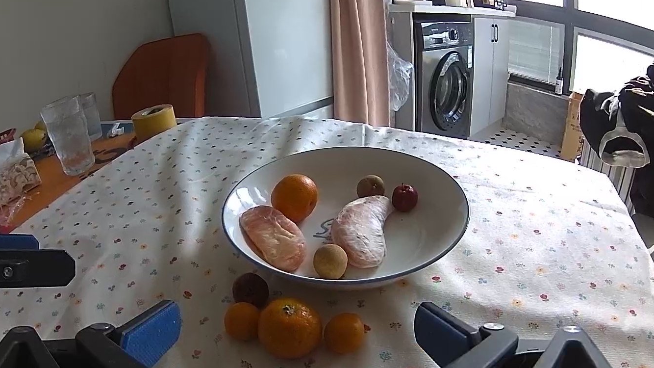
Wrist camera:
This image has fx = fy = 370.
The white bowl and the smaller orange seen at <343, 333>: which is further from the camera?
(A) the smaller orange
(B) the white bowl

(B)

Wider than 11 mm? I mean the smaller orange seen at <343, 333>.
(A) No
(B) Yes

(B)

How far from the camera would you say the small red fruit seen at <406, 196> is?
(A) 324 mm
(B) 195 mm

(A)

What distance separates the small brown fruit seen at <370, 185> from the camera?
(A) 35 mm
(B) 339 mm
(C) 75 mm
(D) 160 mm

(B)

